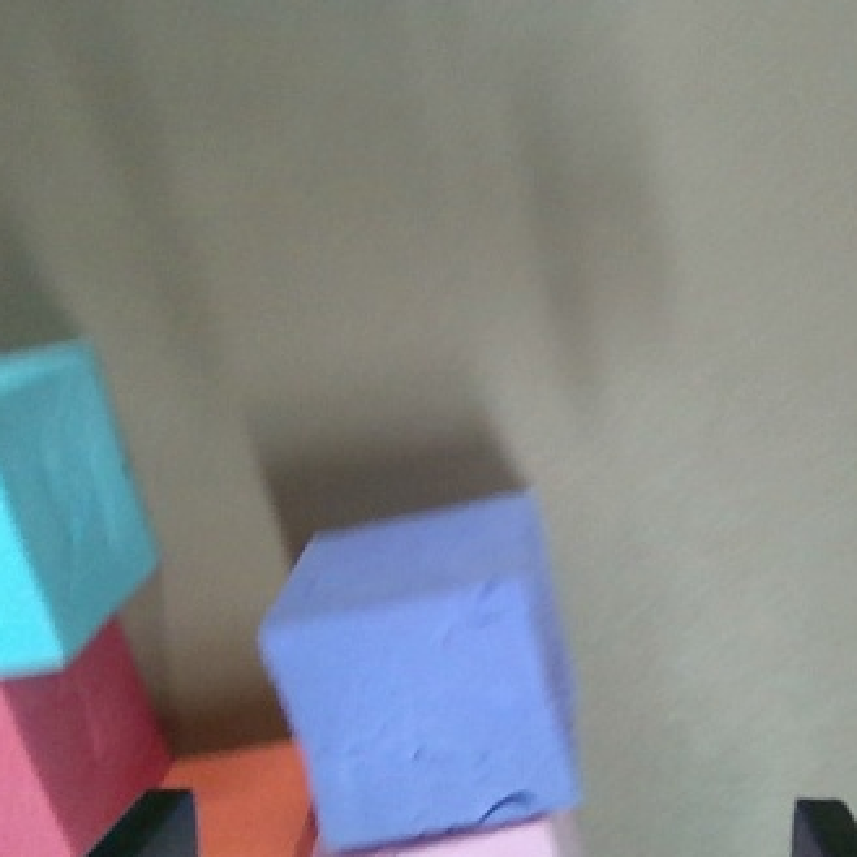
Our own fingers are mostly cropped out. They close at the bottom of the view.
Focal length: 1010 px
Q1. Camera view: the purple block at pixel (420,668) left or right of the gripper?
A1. left

